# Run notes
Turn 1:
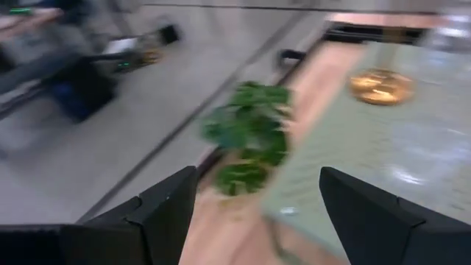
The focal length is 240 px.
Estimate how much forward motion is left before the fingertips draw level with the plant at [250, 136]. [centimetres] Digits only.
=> 25.1
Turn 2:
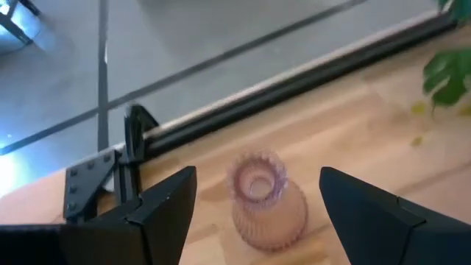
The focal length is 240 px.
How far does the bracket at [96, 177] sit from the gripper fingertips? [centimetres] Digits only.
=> 17.8
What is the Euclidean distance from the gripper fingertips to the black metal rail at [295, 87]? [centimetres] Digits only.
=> 15.8
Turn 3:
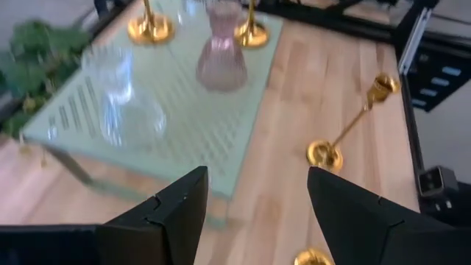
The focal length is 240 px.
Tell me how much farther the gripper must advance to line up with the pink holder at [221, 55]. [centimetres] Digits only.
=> 20.0
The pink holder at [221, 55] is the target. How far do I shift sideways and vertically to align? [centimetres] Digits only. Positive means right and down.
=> [-3.0, -4.7]
